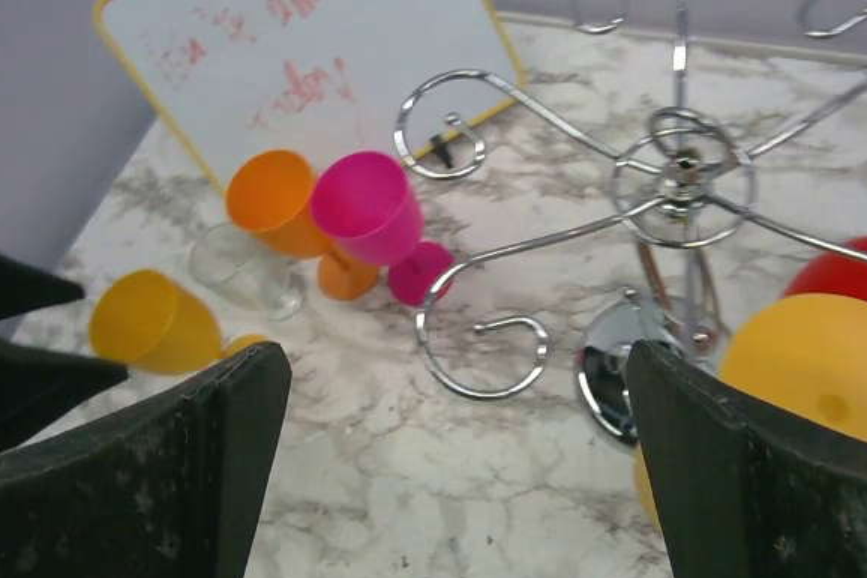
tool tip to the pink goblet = 40.5 cm
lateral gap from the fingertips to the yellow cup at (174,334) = 24.1 cm left
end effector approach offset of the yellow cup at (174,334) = 19.5 cm
